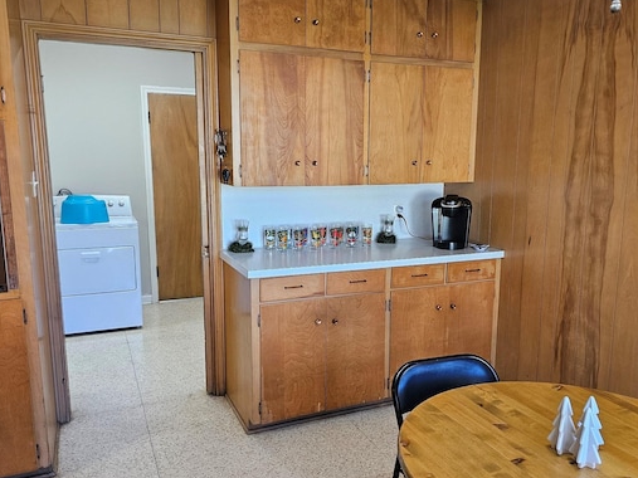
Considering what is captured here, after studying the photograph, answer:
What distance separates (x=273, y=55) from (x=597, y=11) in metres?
1.60

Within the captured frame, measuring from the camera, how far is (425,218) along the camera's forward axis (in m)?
3.70

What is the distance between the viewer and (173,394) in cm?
334

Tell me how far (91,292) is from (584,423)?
157 inches

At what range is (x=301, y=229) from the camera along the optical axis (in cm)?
327

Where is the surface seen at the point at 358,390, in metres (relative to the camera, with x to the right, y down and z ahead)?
(0.22, 0.86, 3.01)

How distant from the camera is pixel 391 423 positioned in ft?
9.67

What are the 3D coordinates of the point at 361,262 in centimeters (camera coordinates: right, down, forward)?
(23, 13, 289)

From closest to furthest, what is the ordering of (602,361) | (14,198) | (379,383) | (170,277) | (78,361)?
(14,198)
(602,361)
(379,383)
(78,361)
(170,277)

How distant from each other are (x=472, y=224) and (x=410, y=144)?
708mm

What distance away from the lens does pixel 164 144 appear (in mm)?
5068

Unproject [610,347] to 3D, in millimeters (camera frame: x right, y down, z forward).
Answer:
(1416, 528, 2551)

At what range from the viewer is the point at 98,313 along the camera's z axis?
4.47 metres

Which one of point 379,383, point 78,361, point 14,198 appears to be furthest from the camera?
point 78,361

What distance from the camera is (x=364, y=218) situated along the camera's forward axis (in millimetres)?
3523

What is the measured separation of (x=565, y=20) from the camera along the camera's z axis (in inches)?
106

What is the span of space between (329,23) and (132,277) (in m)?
2.75

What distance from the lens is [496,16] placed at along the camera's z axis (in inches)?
124

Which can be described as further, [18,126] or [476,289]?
[476,289]

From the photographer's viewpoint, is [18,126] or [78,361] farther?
[78,361]

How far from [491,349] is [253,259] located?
5.26 ft

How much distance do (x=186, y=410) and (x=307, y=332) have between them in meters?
0.92
